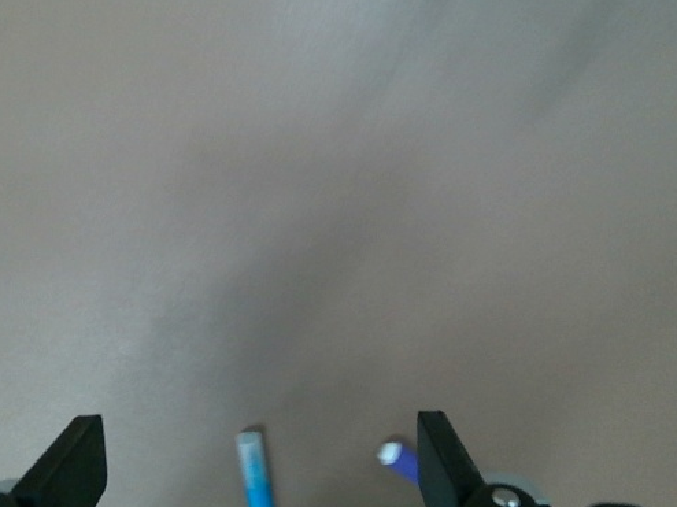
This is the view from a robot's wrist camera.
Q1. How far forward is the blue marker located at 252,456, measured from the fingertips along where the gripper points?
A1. 17.2 centimetres.

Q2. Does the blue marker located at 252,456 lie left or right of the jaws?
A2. Left.

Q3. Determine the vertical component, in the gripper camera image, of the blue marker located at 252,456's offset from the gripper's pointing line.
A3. Down: 11.0 centimetres.

